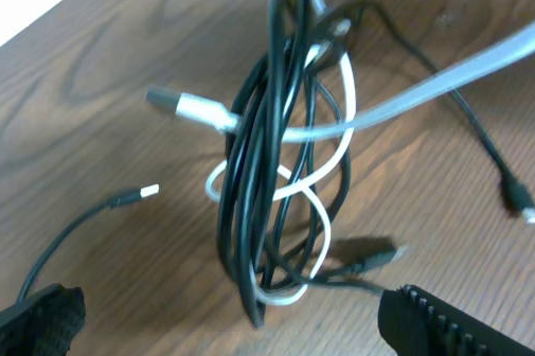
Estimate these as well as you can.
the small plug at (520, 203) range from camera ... 22.4 centimetres
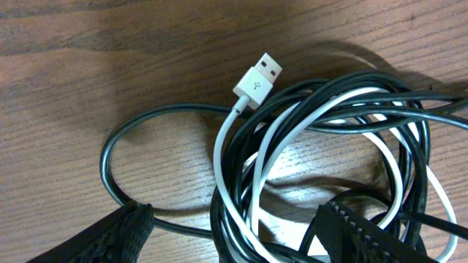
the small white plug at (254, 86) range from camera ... 10.4 centimetres
